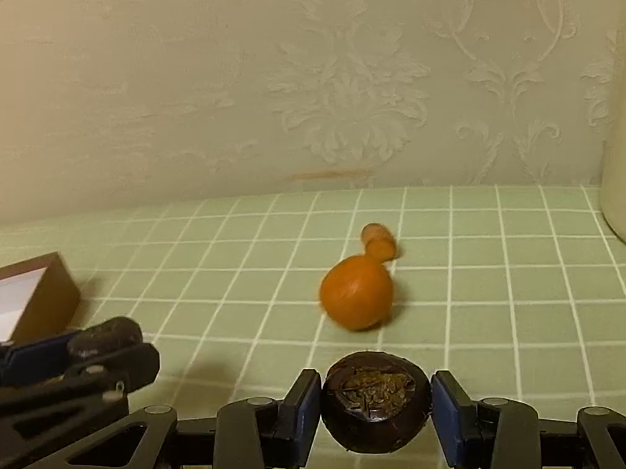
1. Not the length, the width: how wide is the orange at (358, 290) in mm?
A grasp on the orange at (358, 290) requires a jaw opening of about 39 mm.
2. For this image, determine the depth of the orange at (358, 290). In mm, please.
Relative to the camera, the orange at (358, 290) sits at a depth of 241 mm.
